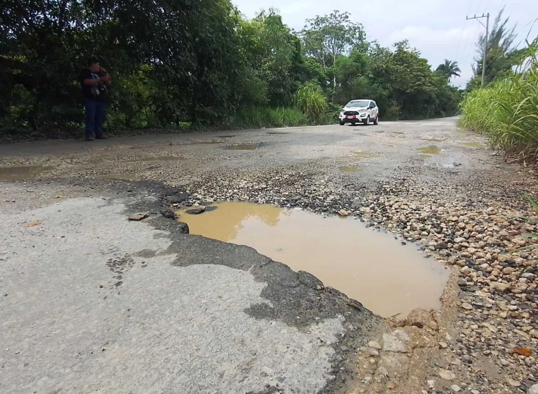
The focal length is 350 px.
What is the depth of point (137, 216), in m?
2.56
